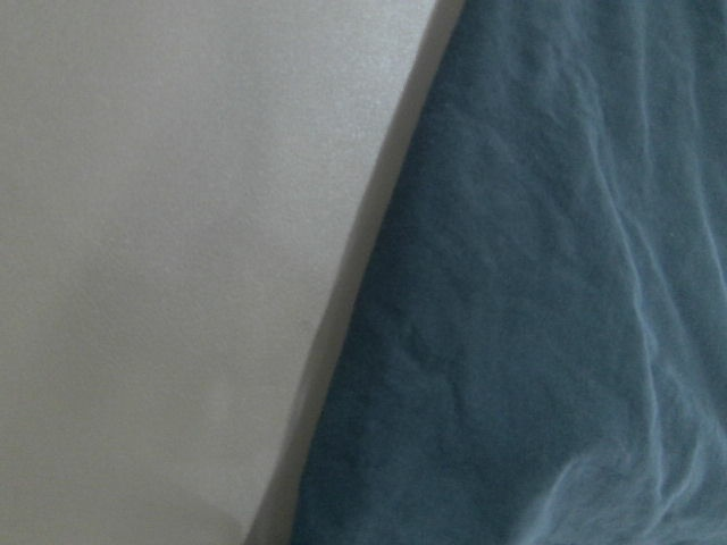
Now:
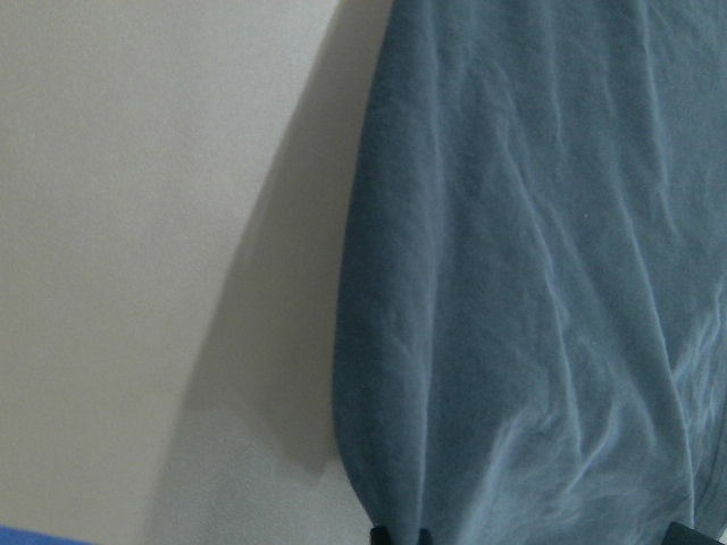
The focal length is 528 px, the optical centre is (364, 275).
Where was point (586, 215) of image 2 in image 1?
[672, 234]
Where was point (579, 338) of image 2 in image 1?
[666, 370]
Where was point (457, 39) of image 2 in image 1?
[549, 38]
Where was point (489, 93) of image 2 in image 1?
[579, 98]
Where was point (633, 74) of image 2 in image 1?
[718, 83]
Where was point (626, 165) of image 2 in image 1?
[710, 181]
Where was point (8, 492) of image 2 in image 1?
out of view
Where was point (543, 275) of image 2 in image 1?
[632, 299]
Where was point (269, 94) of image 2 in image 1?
[354, 92]
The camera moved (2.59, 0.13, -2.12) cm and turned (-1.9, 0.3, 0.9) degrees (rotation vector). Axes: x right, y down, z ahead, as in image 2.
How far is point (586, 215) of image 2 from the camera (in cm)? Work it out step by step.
In image 1: (672, 234)
Lens distortion: small
With the camera's turn undone = (672, 234) rotated by (1.9, -0.3, -0.9) degrees = (668, 212)
Shift in x = 668 - 586 = 82 px
Pixels from centre = 668 - 364 = 304 px
Depth = (focal length * move right - pixels from centre * move ahead) / shift = (528 * 2.59 - 304 * (-2.12)) / 82 = (1367.52 - (-644.48)) / 82 = 2012 / 82 = 24.5 cm
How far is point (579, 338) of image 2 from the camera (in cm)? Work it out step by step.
In image 1: (666, 370)
Lens distortion: small
With the camera's turn undone = (666, 370) rotated by (1.9, -0.3, -0.9) degrees = (662, 347)
Shift in x = 662 - 579 = 83 px
Pixels from centre = 662 - 364 = 298 px
Depth = (focal length * move right - pixels from centre * move ahead) / shift = (528 * 2.59 - 298 * (-2.12)) / 83 = (1367.52 - (-631.76)) / 83 = 1999.28 / 83 = 24.1 cm
